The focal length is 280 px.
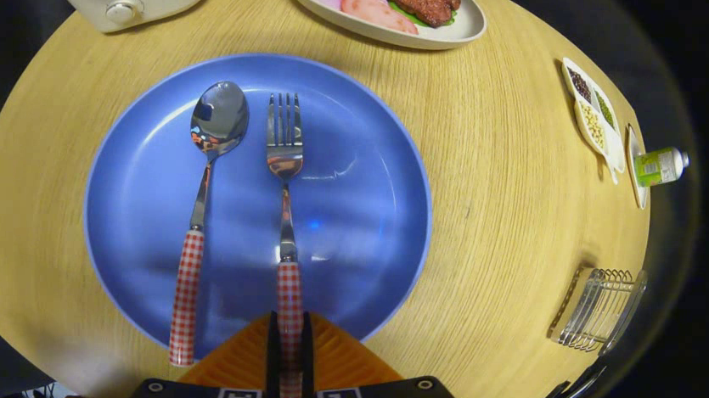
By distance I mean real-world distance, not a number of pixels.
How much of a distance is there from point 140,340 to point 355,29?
1.053 feet

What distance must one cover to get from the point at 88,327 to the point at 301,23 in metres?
0.347

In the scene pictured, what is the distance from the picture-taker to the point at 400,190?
0.164 m

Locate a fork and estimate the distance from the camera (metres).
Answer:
(284,167), 0.154 metres

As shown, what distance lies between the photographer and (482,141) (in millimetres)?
207

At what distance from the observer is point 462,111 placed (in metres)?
0.207

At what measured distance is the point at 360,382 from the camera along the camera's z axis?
76 millimetres

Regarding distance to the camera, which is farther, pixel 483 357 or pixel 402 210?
pixel 483 357

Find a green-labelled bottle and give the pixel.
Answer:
(660, 166)

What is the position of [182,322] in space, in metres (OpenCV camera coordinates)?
(-0.083, 0.072, 0.107)

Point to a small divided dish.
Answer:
(593,114)

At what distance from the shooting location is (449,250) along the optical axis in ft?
0.622

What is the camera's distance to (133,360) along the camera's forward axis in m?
0.129

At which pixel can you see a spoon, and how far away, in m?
[205, 180], 0.146 m

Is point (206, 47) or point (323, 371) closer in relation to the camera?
point (323, 371)

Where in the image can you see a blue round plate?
(369,227)

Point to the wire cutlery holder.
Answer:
[598,308]

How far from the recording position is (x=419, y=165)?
0.152 meters

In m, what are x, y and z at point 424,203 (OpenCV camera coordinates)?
(0.039, 0.003, 0.152)

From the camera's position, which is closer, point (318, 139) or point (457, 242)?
point (318, 139)

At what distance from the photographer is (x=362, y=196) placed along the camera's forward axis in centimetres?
16.7

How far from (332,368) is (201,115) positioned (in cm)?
16.3

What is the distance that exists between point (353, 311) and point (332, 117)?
0.135 meters
